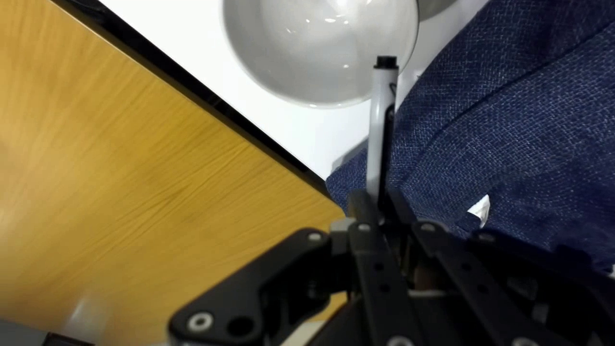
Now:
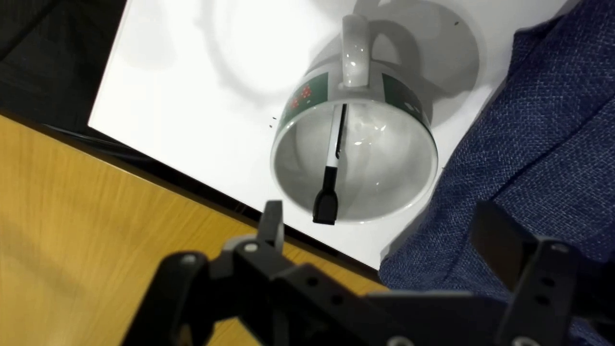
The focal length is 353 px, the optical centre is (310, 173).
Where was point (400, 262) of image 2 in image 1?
[349, 172]
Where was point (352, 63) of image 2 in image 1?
out of view
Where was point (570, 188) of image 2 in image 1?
[543, 116]
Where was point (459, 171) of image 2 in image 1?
[434, 79]
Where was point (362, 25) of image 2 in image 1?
out of view
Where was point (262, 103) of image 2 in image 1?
out of view
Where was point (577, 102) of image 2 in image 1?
[586, 9]
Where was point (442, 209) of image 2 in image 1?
[406, 119]
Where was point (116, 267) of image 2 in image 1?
[43, 127]
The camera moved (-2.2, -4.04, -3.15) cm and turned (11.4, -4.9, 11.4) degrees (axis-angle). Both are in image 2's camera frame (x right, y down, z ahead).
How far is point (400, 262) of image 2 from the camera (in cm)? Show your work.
Match in image 1: (349, 172)
Lens distortion: small
Without the rotation = (349, 172) rotated by (-11.4, 4.9, -11.4) degrees = (387, 232)
Shift in y = 232 - 262 = -30 px
Pixels from centre = 232 - 173 = 59 px
Depth = (focal length * move down - pixels from centre * move ahead) / shift = (353 * (-4.04) - 59 * (-3.15)) / (-30) = (-1426.12 - (-185.85)) / (-30) = -1240.27 / (-30) = 41.3 cm
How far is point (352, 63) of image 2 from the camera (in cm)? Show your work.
Match in image 1: out of view, so can't triangulate
Depth by eye ~ 21.3 cm
